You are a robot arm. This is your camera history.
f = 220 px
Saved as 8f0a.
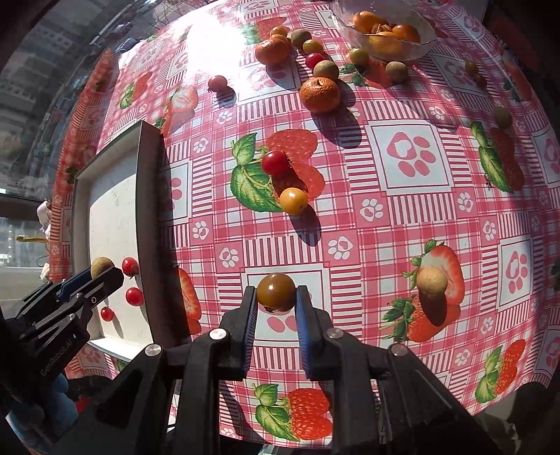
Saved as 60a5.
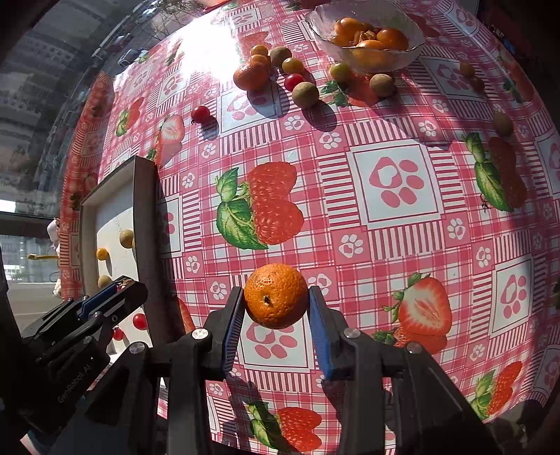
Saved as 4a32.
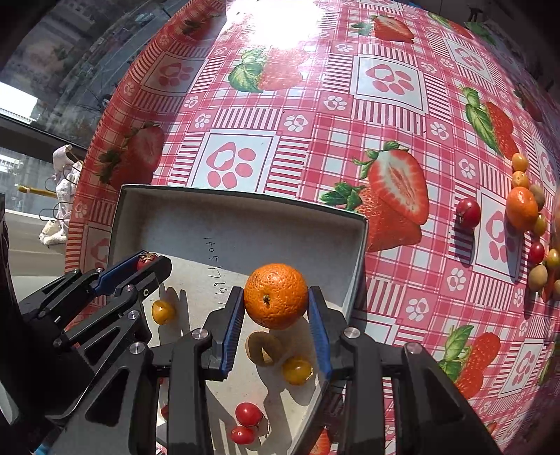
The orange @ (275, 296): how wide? 1.4 inches
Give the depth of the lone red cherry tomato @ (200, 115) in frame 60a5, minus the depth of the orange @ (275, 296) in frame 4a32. 4.0 inches
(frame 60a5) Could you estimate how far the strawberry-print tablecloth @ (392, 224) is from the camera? 6.0 inches
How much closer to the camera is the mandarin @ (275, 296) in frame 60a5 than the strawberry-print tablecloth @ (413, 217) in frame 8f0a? 1.8 inches
